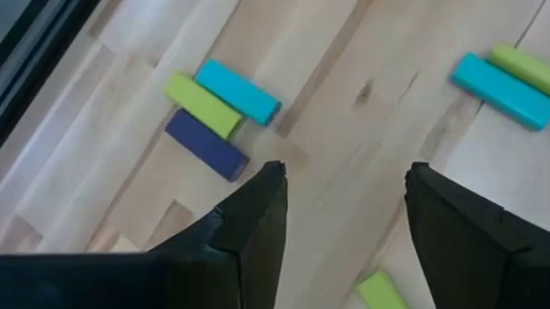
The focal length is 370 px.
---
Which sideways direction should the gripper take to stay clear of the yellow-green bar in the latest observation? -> left
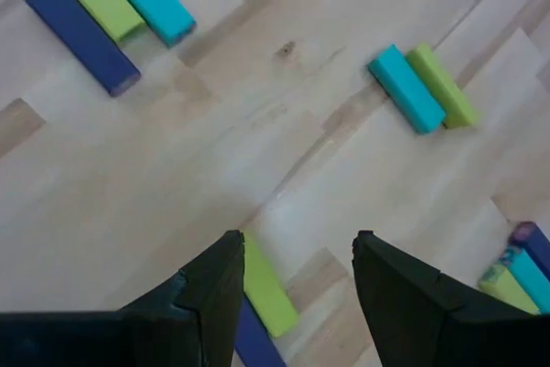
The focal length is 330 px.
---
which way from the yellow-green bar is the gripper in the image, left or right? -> right
